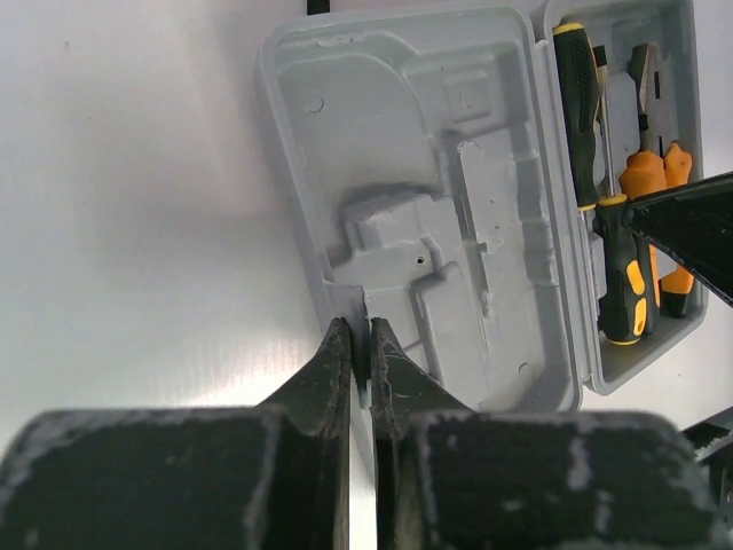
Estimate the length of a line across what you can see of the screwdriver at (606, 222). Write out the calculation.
Actual size ~ 16.8 cm
Edge pixels: (570, 23), (628, 343)
Size in pixels = sqrt((628 - 570)**2 + (343 - 23)**2) = 325 px
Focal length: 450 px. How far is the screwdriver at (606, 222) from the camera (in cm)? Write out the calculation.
Depth = focal length * actual size / size in pixels = 450 * 16.8 / 325 = 23.3 cm
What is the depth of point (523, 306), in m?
0.225
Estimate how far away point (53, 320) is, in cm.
13.5
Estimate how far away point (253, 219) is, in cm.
16.1
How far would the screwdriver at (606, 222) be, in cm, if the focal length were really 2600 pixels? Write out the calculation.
Depth = focal length * actual size / size in pixels = 2600 * 16.8 / 325 = 134.4 cm
